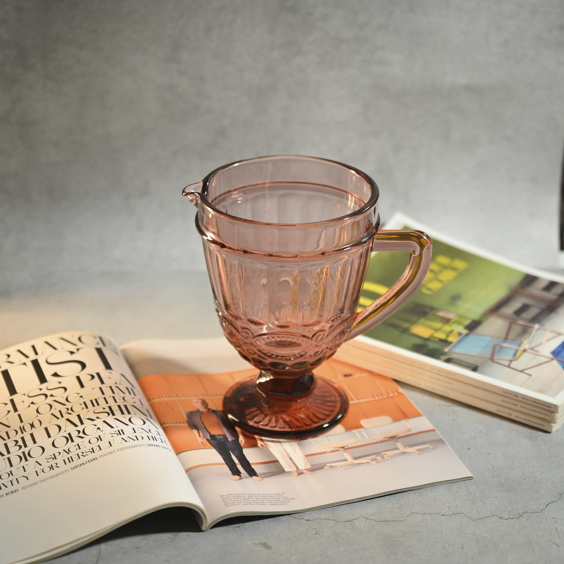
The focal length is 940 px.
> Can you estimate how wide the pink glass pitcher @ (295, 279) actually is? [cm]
12.9 centimetres
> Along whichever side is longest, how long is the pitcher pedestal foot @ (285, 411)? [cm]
8.1 centimetres
